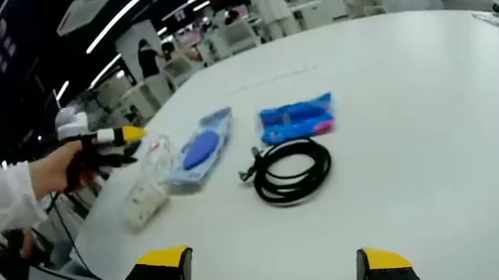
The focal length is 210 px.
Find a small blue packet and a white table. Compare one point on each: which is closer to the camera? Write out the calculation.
Small blue packet: at (296, 117), depth ≈ 36.4 cm
White table: at (439, 120), depth ≈ 24.4 cm
Depths: 24.4 < 36.4
Closer to the camera: white table
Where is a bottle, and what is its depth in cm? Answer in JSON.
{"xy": [159, 152], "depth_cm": 41.5}
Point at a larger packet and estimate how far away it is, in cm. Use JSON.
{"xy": [201, 145], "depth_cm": 43.1}
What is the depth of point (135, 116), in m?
3.956
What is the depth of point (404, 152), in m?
0.237
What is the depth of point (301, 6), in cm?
263.0
